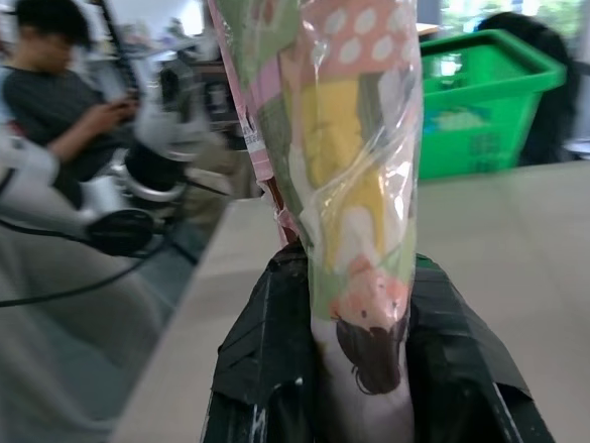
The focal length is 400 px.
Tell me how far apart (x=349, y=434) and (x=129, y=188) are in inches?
13.97

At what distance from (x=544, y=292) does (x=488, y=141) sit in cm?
25.5

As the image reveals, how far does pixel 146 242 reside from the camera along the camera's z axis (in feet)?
1.32

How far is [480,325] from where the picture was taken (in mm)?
61

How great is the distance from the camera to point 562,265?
1.206ft

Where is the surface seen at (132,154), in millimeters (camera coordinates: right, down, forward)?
(-147, -60, 359)

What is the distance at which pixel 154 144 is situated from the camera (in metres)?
0.34

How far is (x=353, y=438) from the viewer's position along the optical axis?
6.0 centimetres

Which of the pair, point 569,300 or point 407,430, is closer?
point 407,430

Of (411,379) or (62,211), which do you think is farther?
(62,211)

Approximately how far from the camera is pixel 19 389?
882 millimetres

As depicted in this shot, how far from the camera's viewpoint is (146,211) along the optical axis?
384 millimetres

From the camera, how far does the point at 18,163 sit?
0.33 m

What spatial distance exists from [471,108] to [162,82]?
15.48 inches

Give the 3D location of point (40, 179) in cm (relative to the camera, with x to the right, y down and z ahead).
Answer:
(-22.2, -3.7, 34.4)

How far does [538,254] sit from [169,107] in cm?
37.5

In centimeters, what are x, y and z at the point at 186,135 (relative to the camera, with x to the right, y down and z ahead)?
(-9.4, -7.4, 34.2)

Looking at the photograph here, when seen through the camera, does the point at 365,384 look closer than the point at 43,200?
Yes

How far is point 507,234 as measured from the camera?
1.389ft
